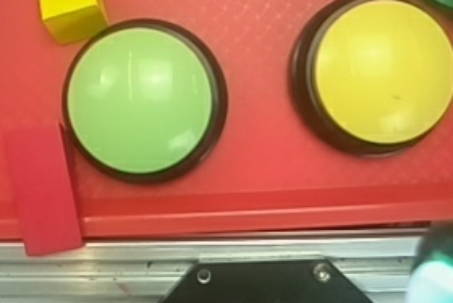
Give the pixel coordinates of the big red plastic tray. -> (245, 204)
